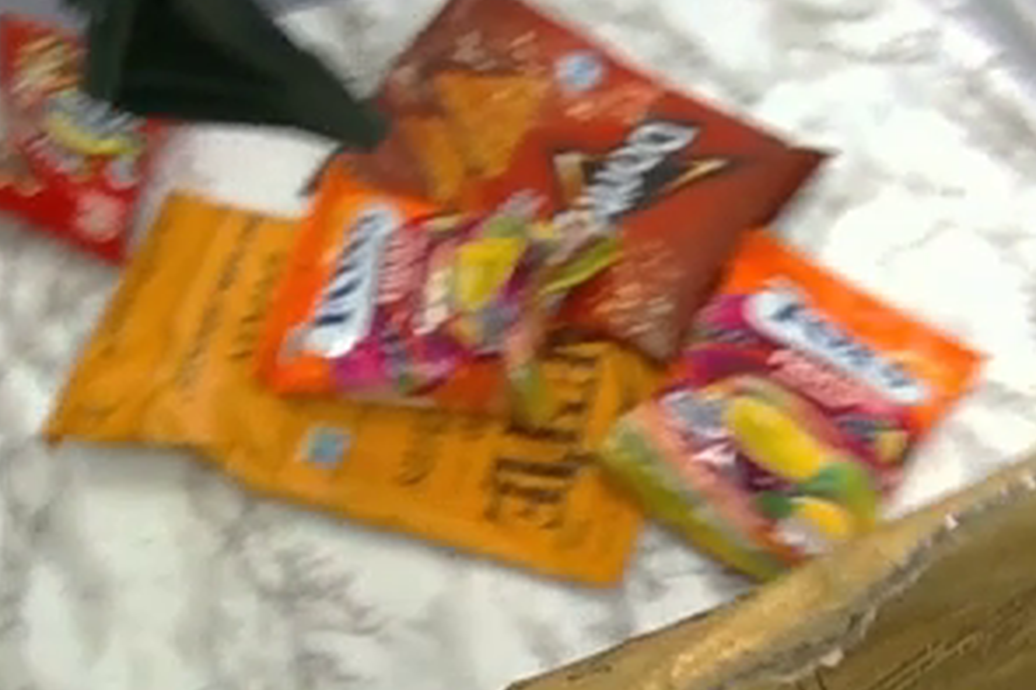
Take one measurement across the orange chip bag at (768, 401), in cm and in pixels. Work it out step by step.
Physical size ≈ 11.5 cm
Opposite edges: (691, 348), (890, 485)
Apparent size = √((890 − 691)² + (485 − 348)²) = 242 px
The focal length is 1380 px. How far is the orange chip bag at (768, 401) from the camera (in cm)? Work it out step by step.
Distance from the camera = focal length × physical size ÷ apparent size = 1380 × 11.5 ÷ 242 = 65.6 cm
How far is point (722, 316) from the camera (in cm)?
68.1
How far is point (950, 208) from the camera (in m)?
0.765
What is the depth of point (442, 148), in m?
0.744
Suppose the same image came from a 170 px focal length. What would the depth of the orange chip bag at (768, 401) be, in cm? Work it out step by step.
Distance from the camera = focal length × physical size ÷ apparent size = 170 × 11.5 ÷ 242 = 8.1 cm
